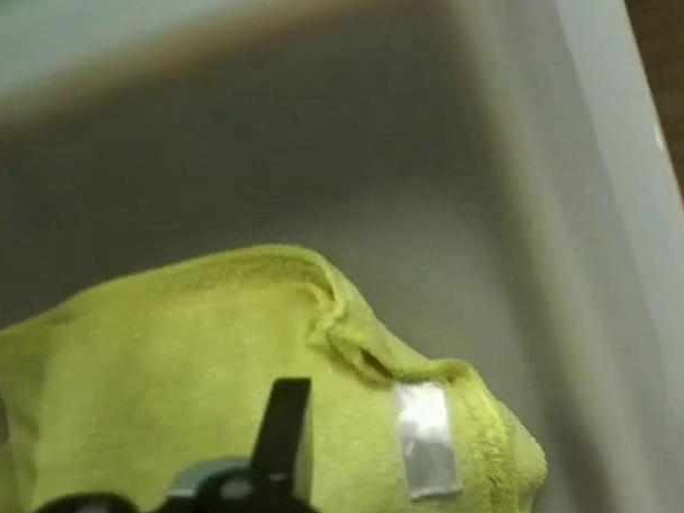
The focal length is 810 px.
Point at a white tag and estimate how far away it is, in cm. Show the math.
Location: (423, 406)
Endpoints: (417, 384), (434, 495)
Size in the image = √((434 - 417)² + (495 - 384)²) = 112 px
Actual size ≈ 3.5 cm
Distance from the camera = focal length × actual size / size in the image = 810 × 3.5 / 112 = 25.3 cm
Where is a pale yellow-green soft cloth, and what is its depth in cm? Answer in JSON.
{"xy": [137, 371], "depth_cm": 25.5}
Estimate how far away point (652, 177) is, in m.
0.179
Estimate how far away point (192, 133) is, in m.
0.280
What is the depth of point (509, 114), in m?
0.268
